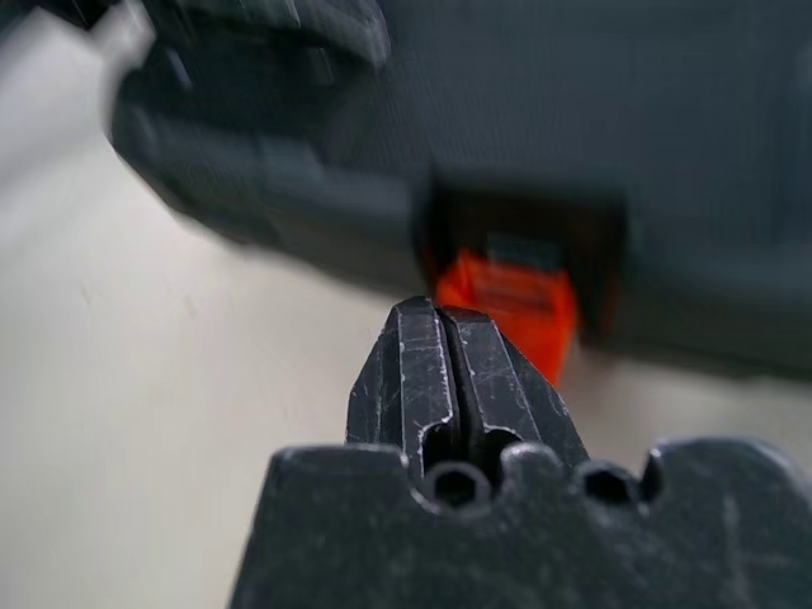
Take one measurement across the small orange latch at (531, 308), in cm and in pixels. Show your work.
True size: about 2.9 cm
Opposite edges: (458, 256), (572, 337)
Size in the image = sqrt((572 - 458)^2 + (337 - 256)^2) = 140 px
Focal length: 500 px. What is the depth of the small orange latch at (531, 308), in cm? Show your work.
Distance = focal length * true size / size in the image = 500 * 2.9 / 140 = 10.4 cm
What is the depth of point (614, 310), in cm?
9.2
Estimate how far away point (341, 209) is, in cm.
9.8
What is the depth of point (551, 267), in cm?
9.6
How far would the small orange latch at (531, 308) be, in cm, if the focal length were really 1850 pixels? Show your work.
Distance = focal length * true size / size in the image = 1850 * 2.9 / 140 = 38.3 cm
